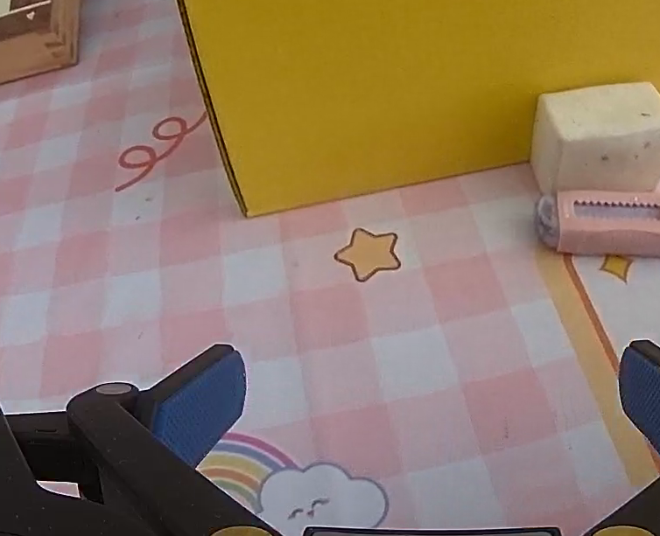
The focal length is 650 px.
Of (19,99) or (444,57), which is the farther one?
(19,99)

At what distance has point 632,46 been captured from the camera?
231 mm

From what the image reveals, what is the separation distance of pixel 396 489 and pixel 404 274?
0.278 ft

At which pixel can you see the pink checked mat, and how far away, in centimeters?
[22, 236], 29.1 centimeters

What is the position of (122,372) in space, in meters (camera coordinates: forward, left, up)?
(0.239, 0.080, -0.041)

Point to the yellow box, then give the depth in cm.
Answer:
(477,52), 22.5 cm

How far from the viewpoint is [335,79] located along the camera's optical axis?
226 mm

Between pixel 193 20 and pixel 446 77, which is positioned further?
pixel 446 77

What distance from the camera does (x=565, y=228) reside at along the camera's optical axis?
0.770 feet

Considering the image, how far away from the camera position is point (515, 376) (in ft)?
0.71

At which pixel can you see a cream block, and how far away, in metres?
(602, 135), 0.229 metres

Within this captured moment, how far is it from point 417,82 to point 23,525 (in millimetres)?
205

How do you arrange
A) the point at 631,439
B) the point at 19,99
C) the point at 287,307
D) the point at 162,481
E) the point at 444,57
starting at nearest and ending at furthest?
the point at 162,481 → the point at 631,439 → the point at 444,57 → the point at 287,307 → the point at 19,99

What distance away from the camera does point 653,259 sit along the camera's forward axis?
0.776 ft

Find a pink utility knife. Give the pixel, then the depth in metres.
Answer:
(627, 220), 0.232 metres

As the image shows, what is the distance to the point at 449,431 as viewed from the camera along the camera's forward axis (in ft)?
0.69

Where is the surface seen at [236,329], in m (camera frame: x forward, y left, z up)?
(0.246, 0.036, -0.023)

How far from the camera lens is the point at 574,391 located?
0.689 feet

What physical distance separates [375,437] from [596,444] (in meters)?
0.07

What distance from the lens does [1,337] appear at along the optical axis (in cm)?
25.7

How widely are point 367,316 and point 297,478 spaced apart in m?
0.07
